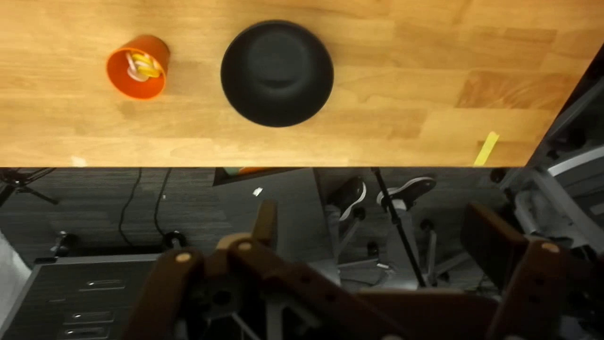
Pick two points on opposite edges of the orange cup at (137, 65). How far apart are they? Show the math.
Physical span ~ 9.1 cm
Endpoints: (132, 97), (142, 35)
Span in the image = sqrt((142 - 132)**2 + (97 - 35)**2) = 63 px
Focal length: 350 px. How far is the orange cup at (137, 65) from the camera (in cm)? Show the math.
Depth = focal length * physical span / span in the image = 350 * 9.1 / 63 = 50.6 cm
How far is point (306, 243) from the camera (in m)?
1.320
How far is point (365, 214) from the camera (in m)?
1.984
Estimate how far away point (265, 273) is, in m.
0.097
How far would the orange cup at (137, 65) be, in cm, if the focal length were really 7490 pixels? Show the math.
Depth = focal length * physical span / span in the image = 7490 * 9.1 / 63 = 1081.9 cm
